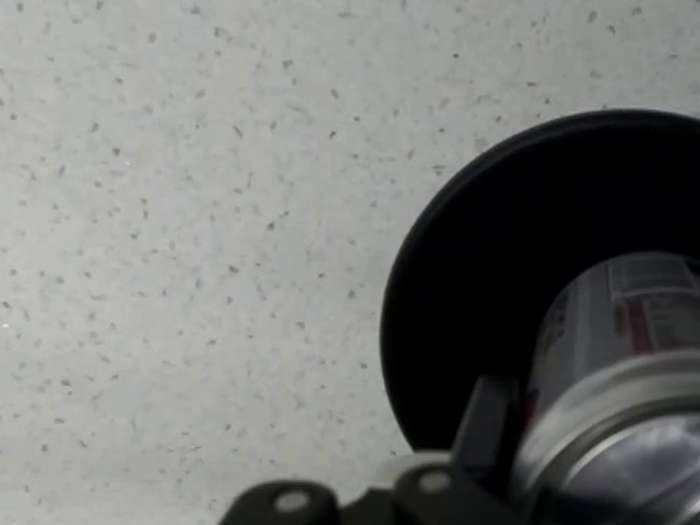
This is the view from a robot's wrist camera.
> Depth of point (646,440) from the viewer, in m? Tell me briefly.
In camera coordinates, point (646,440) has a depth of 0.126m.
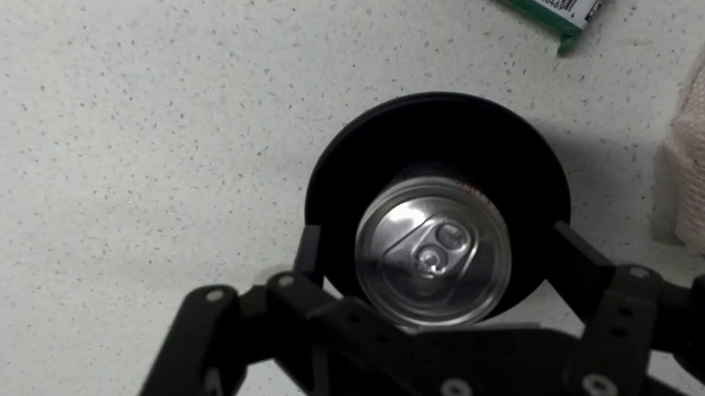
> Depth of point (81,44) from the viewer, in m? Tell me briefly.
In camera coordinates, point (81,44) has a depth of 0.234m.
